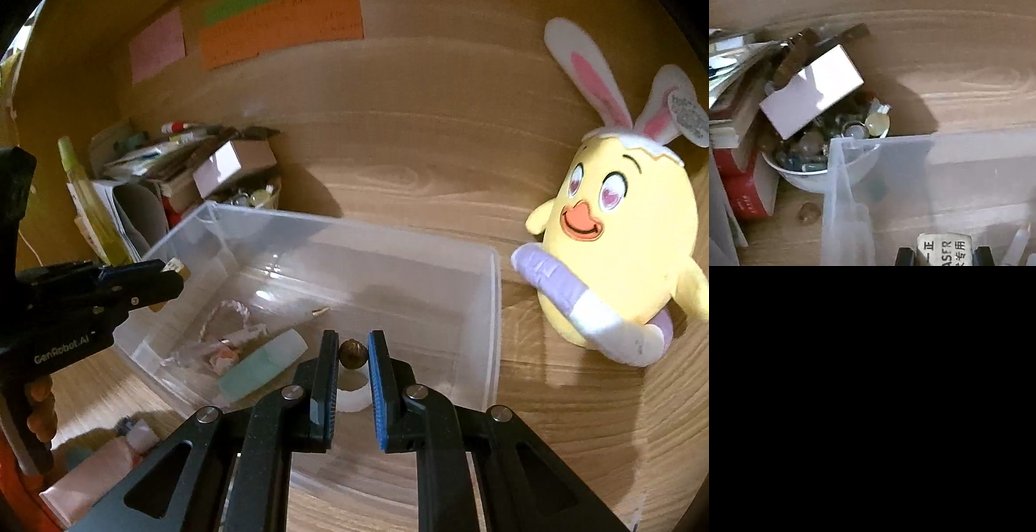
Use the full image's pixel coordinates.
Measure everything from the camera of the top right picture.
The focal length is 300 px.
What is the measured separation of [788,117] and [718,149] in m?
0.055

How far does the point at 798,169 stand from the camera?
0.212 meters

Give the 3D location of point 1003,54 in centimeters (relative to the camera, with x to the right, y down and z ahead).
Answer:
(12.8, -8.4, 27.7)

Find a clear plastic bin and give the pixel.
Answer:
(974, 144)

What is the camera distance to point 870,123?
236 millimetres

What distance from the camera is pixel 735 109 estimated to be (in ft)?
0.616

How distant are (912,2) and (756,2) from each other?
0.451 ft

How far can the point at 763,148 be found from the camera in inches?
8.75

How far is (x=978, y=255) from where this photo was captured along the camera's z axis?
9.9cm

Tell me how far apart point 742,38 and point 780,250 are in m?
0.162

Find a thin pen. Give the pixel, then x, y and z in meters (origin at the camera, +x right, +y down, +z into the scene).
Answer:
(1013, 250), at (0.095, 0.080, 0.175)

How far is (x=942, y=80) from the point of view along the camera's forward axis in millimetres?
292

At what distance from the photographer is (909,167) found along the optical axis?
7.77 inches

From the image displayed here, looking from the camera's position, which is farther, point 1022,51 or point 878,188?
point 1022,51

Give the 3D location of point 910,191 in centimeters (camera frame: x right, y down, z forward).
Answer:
(2.7, 4.2, 21.2)

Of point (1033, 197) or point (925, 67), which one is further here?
point (925, 67)

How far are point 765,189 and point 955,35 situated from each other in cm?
21.5

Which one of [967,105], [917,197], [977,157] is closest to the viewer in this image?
[977,157]

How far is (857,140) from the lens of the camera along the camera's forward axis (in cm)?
18.8
